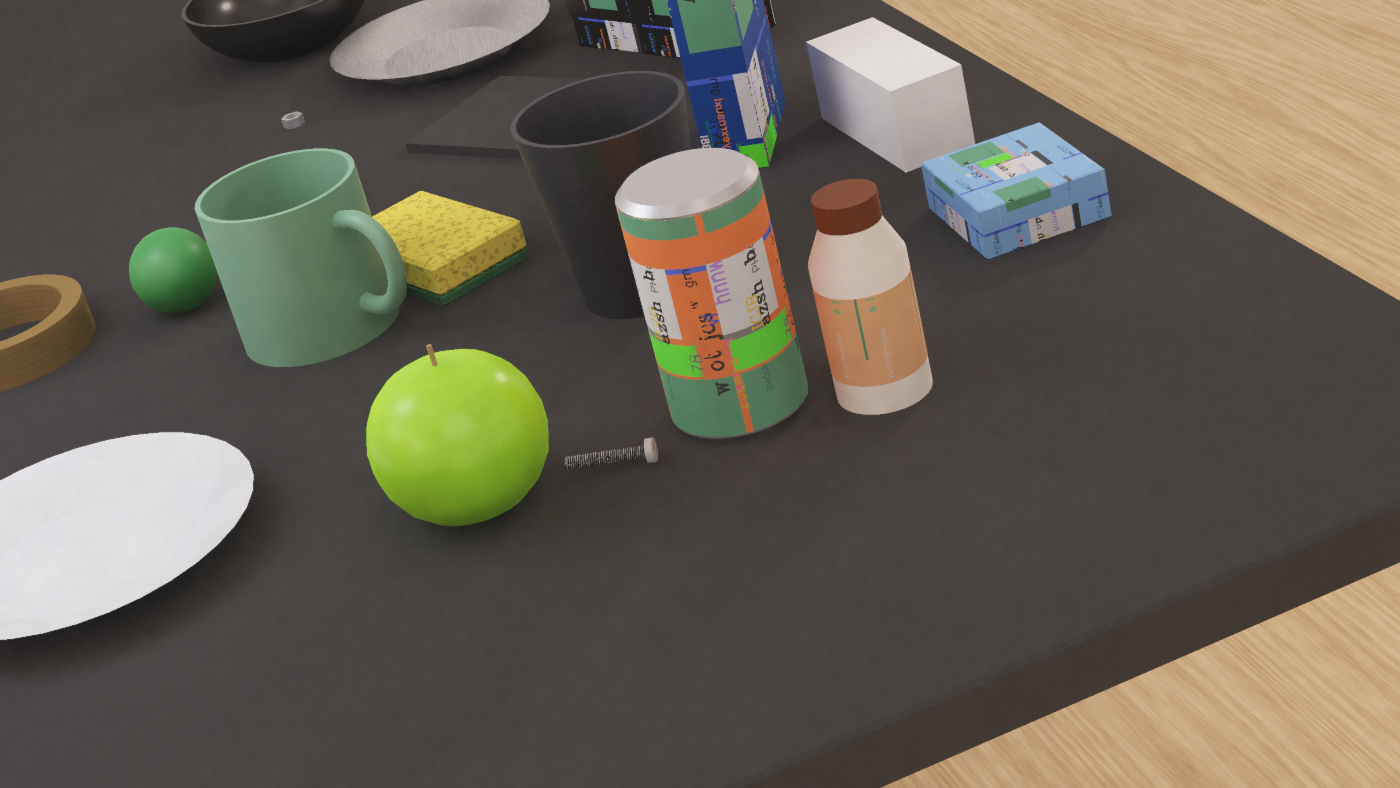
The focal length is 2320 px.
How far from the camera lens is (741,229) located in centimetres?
102.1

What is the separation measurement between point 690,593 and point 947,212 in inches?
12.86

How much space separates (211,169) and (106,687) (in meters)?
0.59

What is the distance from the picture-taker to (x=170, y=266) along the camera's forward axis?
130.4 centimetres

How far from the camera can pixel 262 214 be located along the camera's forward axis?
1.28m

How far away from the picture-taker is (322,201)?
1.21 metres

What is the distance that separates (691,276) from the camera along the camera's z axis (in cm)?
102.4

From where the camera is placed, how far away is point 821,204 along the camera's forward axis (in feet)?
3.37

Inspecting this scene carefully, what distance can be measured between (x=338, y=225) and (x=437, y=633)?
30.7 cm

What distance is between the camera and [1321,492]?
36.62 inches

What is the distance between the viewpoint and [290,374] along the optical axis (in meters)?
1.23

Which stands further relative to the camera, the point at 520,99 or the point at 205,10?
the point at 205,10

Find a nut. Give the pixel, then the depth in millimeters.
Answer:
(293, 120), 1558 millimeters

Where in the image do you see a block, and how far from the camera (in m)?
(891, 93), 1.260 m

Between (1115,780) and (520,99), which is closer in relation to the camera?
(520,99)

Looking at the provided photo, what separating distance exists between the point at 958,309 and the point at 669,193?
183 mm

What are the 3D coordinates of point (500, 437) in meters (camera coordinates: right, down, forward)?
(-0.087, 0.019, 1.016)

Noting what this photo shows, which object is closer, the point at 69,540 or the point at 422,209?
the point at 69,540

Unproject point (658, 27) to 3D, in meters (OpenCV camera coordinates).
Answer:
(-0.027, -0.239, 1.513)
